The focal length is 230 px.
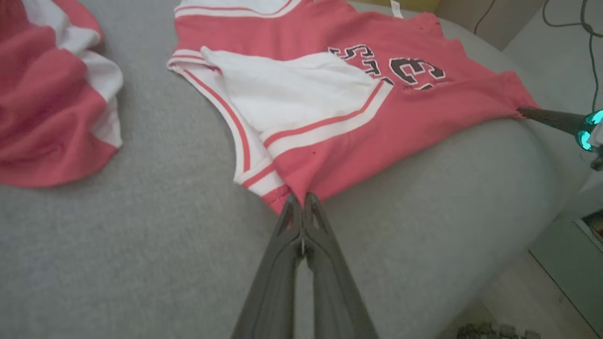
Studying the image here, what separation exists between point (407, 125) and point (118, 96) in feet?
0.745

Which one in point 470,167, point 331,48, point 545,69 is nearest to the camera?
point 470,167

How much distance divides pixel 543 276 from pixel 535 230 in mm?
681

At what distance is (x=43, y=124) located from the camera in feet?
0.366

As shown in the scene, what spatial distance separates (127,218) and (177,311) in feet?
0.184

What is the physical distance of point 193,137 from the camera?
0.510 feet

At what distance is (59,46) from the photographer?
0.468 ft

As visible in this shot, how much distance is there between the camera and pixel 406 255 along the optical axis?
0.166m

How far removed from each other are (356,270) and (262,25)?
255 mm

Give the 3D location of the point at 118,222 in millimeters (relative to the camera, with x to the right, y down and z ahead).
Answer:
(-97, 23, 120)

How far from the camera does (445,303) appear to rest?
16.7cm

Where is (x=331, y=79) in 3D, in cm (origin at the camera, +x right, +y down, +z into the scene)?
(2.6, -8.8, 20.1)

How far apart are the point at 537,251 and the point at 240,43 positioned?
3.219ft

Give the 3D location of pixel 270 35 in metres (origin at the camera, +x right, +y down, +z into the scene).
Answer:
(-0.031, -0.147, 0.231)

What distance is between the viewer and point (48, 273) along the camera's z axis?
0.334ft

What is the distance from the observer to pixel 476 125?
0.266 meters

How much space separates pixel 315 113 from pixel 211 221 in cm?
10.5

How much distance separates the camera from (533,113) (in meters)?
0.291

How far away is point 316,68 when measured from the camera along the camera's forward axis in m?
0.208

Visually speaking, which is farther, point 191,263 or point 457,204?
point 457,204

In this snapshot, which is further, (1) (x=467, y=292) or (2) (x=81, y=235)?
(1) (x=467, y=292)

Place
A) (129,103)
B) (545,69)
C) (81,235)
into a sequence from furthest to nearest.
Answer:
(545,69) → (129,103) → (81,235)
